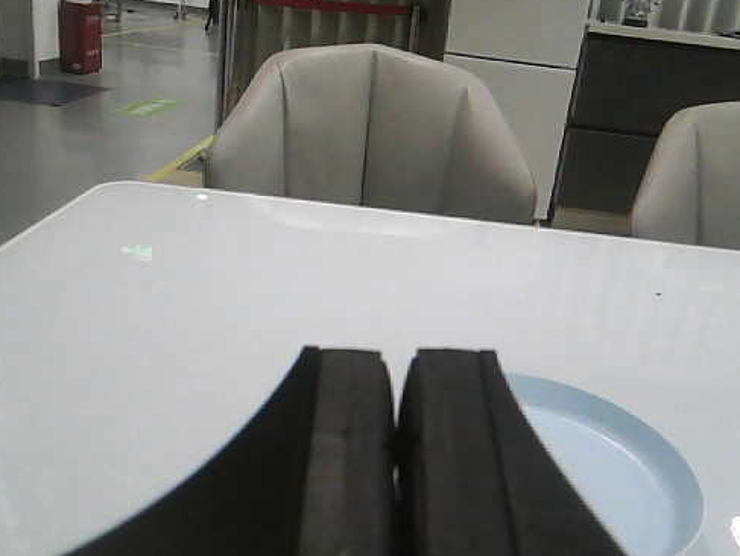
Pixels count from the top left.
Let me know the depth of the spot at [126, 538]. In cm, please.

7.3

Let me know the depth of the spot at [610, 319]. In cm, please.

67.2

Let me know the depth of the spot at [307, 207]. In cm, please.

89.1

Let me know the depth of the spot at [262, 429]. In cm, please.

9.3

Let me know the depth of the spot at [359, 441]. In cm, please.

9.1

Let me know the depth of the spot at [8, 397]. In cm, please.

46.9

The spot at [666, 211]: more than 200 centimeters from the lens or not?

no

